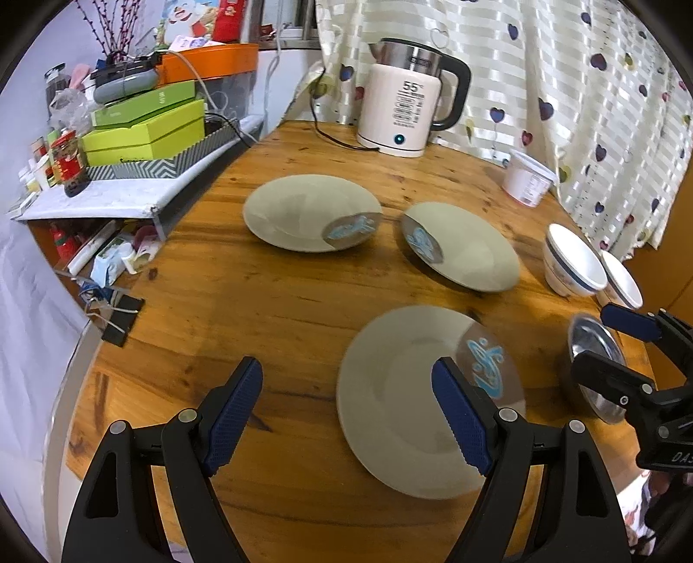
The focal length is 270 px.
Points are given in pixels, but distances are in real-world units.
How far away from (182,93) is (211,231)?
1.060 feet

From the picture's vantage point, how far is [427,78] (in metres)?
0.35

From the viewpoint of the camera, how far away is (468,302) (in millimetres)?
241

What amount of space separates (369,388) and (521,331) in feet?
0.58

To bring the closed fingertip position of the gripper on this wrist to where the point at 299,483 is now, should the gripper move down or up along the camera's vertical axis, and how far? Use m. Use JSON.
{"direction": "down", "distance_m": 0.084}

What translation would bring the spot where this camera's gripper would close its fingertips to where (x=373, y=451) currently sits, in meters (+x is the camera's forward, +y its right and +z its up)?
(0.010, 0.018, -0.063)

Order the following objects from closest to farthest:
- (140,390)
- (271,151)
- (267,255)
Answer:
1. (140,390)
2. (267,255)
3. (271,151)

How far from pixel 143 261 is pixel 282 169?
0.43 meters

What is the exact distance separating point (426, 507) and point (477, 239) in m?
0.29

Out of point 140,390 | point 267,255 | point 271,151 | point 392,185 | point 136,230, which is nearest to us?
point 140,390

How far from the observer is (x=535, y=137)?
523mm

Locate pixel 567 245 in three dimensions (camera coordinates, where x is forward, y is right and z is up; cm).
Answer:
(27.4, 31.4, 6.3)

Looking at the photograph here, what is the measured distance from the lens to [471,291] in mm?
252

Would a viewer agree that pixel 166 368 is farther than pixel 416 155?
No

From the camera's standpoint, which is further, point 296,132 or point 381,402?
point 296,132

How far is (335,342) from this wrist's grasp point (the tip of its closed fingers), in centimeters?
6.9

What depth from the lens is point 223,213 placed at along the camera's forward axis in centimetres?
28.3

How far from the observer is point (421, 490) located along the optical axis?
0.12 meters

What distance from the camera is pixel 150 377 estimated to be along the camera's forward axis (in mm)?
154

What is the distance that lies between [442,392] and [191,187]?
479mm

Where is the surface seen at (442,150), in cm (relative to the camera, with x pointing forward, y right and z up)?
(55.1, 23.8, 33.8)

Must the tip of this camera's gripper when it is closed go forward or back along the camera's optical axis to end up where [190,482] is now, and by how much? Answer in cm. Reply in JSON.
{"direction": "back", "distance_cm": 8.7}

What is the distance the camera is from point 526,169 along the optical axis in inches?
15.14

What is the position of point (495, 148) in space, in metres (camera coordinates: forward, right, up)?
(0.597, 0.434, 0.407)

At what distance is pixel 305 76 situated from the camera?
0.45m

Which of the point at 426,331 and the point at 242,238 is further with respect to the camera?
the point at 242,238

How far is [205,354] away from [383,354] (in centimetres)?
13.3
